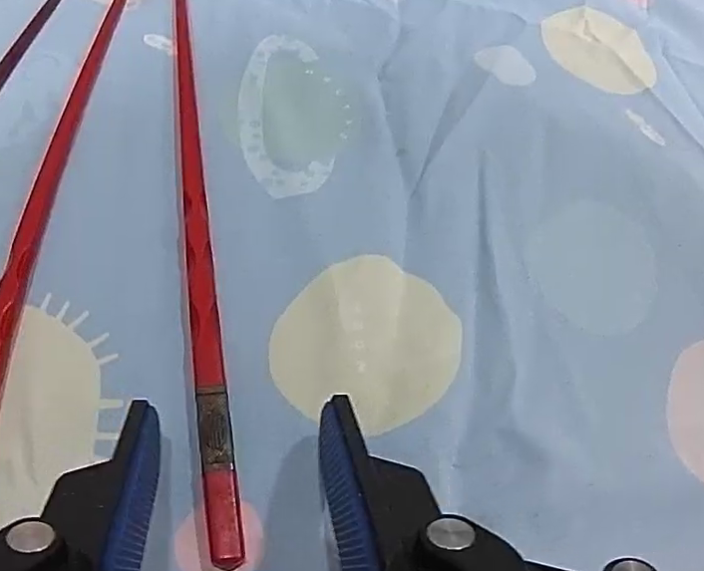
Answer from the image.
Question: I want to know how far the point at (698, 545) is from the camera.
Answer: about 0.125 m

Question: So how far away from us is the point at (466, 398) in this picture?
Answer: about 0.144 m

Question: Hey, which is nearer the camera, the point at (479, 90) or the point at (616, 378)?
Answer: the point at (616, 378)

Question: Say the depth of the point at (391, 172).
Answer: about 0.181 m

